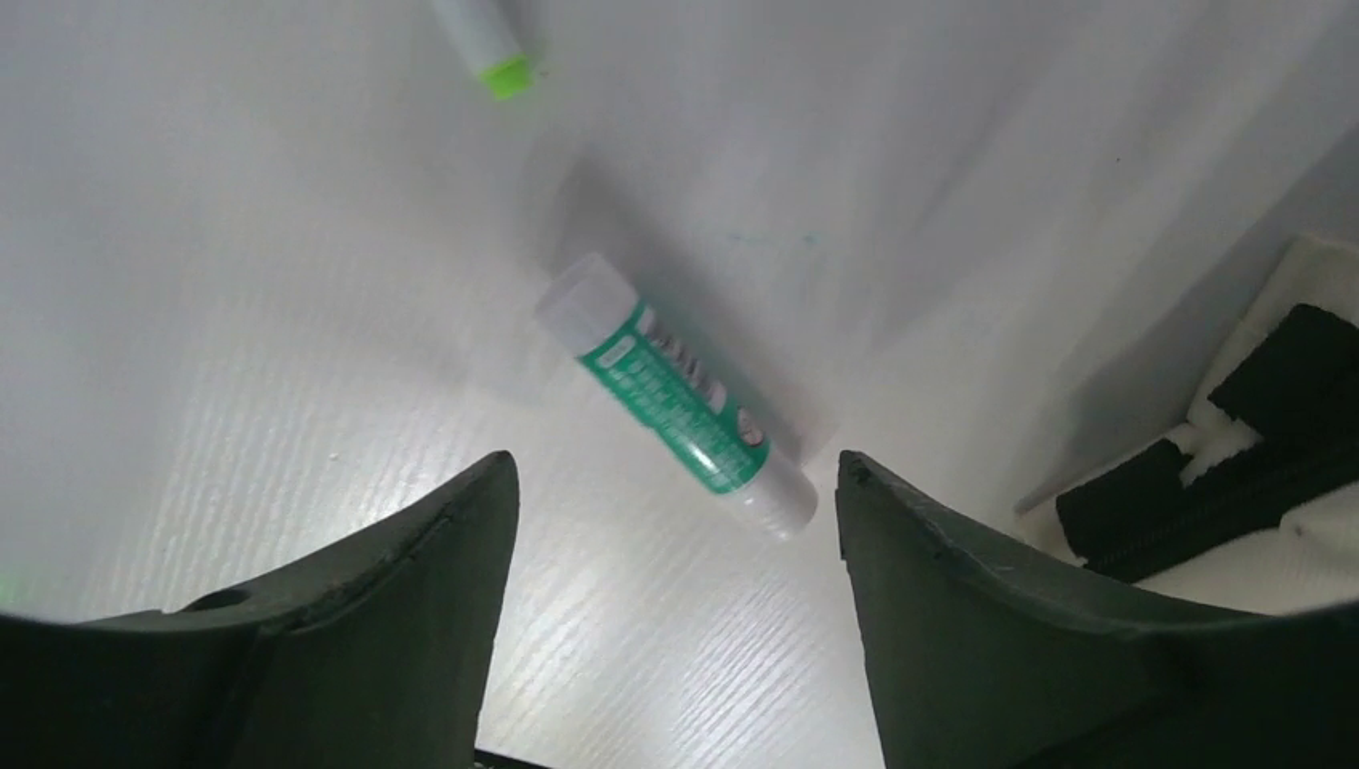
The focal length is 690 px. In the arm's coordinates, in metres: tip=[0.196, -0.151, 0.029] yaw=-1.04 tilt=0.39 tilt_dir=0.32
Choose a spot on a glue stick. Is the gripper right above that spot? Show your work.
Glue stick: pixel (683, 401)
Spot straight below the gripper: (674, 457)
Gap right in the picture ≈ 0.002 m
Gap up in the picture ≈ 0.014 m
Picture right, in the arm's axes = (cos(yaw), sin(yaw)) = (cos(-1.04), sin(-1.04)) = (0.506, -0.862)
Picture up, in the arm's axes = (-sin(yaw), cos(yaw)) = (0.862, 0.506)
Move = gap right × picture right + gap up × picture up = 0.002 × (0.506, -0.862) + 0.014 × (0.862, 0.506) = (0.013, 0.005) m
Goal = tip + move = (0.196, -0.151) + (0.013, 0.005) = (0.209, -0.146) m
Distance to move = √(0.013² + 0.005²) = 0.014 m
Lined up (within 0.02 m)? 0.014 < 0.02, so yes
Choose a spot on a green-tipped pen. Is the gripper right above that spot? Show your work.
Green-tipped pen: pixel (489, 37)
Spot straight below the gripper: (674, 457)
Gap right in the picture ≈ -0.032 m
Gap up in the picture ≈ 0.084 m
Picture right, in the arm's axes = (cos(yaw), sin(yaw)) = (cos(-1.04), sin(-1.04)) = (0.506, -0.862)
Picture up, in the arm's axes = (-sin(yaw), cos(yaw)) = (0.862, 0.506)
Move = gap right × picture right + gap up × picture up = -0.032 × (0.506, -0.862) + 0.084 × (0.862, 0.506) = (0.056, 0.070) m
Goal = tip + move = (0.196, -0.151) + (0.056, 0.070) = (0.252, -0.081) m
Distance to move = √(0.056² + 0.070²) = 0.090 m
Lined up (within 0.02 m)? 0.090 ≥ 0.02, so no
